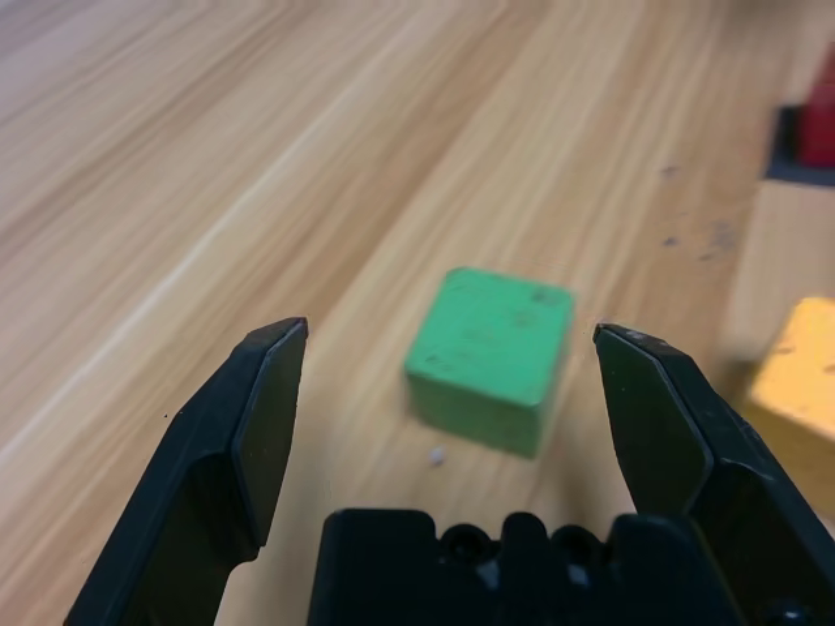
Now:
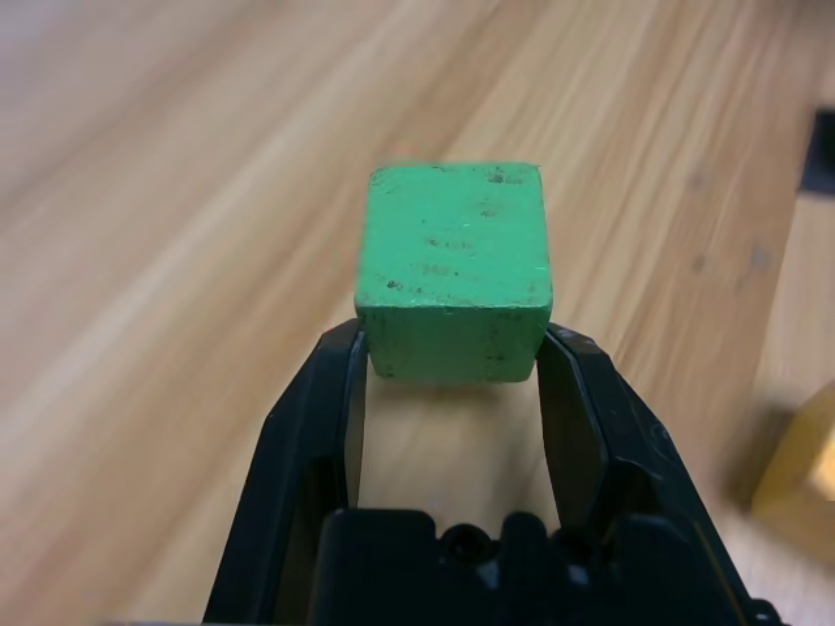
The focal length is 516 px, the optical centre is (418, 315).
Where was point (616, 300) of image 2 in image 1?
[596, 275]
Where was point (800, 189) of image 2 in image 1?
[762, 178]
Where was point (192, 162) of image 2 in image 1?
[216, 171]
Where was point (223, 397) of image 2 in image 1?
hidden
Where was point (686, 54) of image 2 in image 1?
[663, 64]
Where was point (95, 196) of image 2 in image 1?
[130, 203]
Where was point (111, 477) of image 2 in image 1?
[148, 437]
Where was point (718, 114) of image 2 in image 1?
[690, 115]
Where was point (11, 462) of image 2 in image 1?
[60, 427]
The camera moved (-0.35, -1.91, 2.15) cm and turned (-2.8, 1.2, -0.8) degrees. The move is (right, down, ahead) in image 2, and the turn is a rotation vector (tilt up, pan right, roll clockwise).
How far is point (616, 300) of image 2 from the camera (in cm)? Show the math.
In image 1: (596, 275)
Lens distortion: small
Corrected for the turn = (596, 275) rotated by (2.8, -1.2, 0.8) degrees = (586, 252)
Disparity in y = 252 - 300 = -48 px
Pixels from centre = 252 - 315 = -63 px
Depth = (focal length · move down - pixels from centre · move ahead) / disparity = (516 · (-1.91) - (-63) · 2.15) / (-48) = (-985.56 - (-135.45)) / (-48) = -850.11 / (-48) = 17.7 cm
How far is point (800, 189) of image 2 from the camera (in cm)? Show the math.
In image 1: (762, 178)
Lens distortion: small
Corrected for the turn = (762, 178) rotated by (2.8, -1.2, 0.8) degrees = (753, 157)
Disparity in x = 753 - 800 = -47 px
Pixels from centre = 753 - 418 = 335 px
Depth = (focal length · move right - pixels from centre · move ahead) / disparity = (516 · (-0.35) - 335 · 2.15) / (-47) = (-180.6 - 720.25) / (-47) = -900.85 / (-47) = 19.2 cm
